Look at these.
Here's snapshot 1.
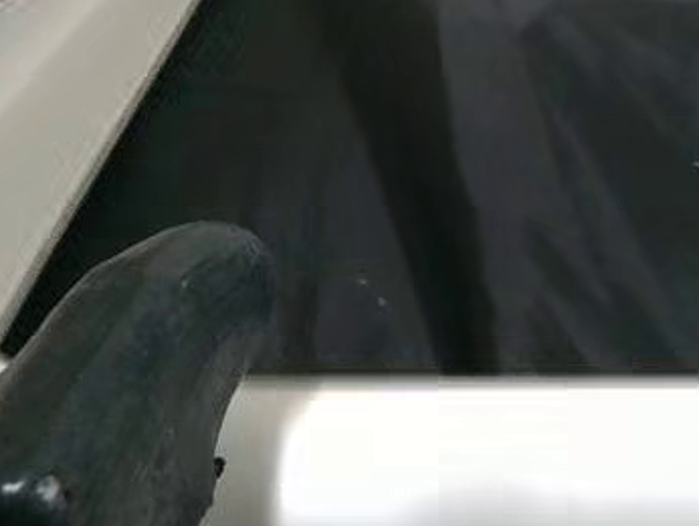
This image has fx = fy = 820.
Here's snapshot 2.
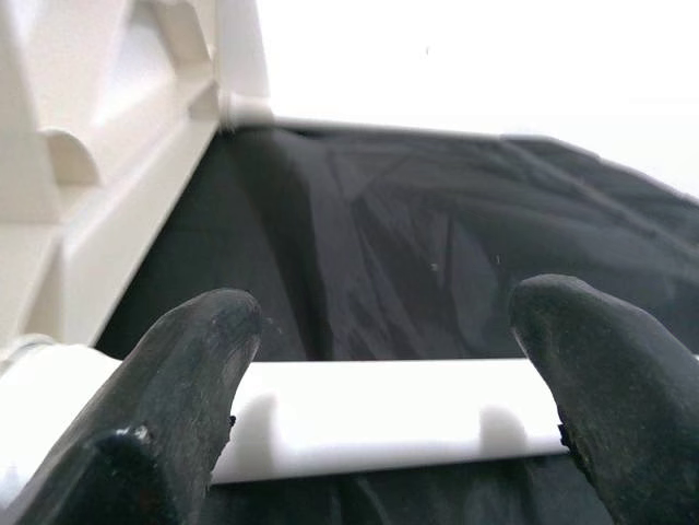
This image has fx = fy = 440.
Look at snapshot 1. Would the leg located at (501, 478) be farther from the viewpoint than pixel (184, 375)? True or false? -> True
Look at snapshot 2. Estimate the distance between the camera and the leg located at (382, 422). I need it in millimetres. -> 146 mm
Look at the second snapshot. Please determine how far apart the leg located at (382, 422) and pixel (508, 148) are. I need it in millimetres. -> 588 mm
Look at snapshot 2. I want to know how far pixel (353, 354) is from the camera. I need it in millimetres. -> 242 mm
